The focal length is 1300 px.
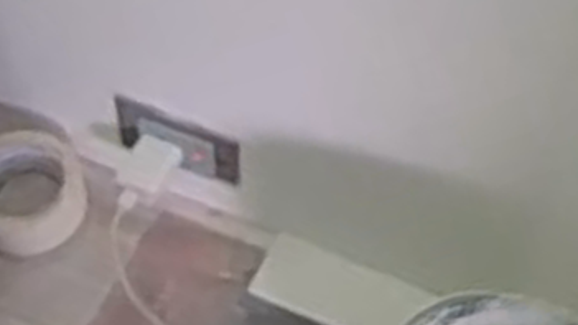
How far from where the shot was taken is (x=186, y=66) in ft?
3.67

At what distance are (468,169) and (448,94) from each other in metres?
0.07

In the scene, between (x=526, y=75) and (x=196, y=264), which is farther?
(x=196, y=264)

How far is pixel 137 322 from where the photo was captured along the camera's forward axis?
3.698ft

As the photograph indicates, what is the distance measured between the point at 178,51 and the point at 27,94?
0.16 metres

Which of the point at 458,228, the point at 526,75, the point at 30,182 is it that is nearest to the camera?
the point at 526,75

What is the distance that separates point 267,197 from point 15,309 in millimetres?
233

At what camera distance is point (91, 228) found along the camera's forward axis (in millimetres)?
1180

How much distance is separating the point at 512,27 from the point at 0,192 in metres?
0.50

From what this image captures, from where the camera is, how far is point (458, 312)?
0.90m

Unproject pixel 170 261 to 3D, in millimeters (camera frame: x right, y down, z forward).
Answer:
(-104, 87, 1162)

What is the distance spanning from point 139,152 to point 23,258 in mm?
137

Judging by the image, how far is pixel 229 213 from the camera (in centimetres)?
116.6

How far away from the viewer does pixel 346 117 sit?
108.5 cm

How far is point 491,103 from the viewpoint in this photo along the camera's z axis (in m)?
1.02

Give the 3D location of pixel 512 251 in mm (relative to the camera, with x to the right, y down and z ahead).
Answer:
(187, 74, 1075)

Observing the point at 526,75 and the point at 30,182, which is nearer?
the point at 526,75

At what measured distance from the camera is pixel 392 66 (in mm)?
1049

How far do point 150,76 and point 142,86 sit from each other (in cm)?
1.2

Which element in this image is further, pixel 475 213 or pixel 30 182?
pixel 30 182

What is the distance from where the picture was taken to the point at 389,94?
1.06m

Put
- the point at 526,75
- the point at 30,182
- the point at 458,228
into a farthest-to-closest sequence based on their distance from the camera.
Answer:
the point at 30,182 → the point at 458,228 → the point at 526,75

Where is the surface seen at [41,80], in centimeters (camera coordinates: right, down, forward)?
(-21.6, -7.3, 117.3)
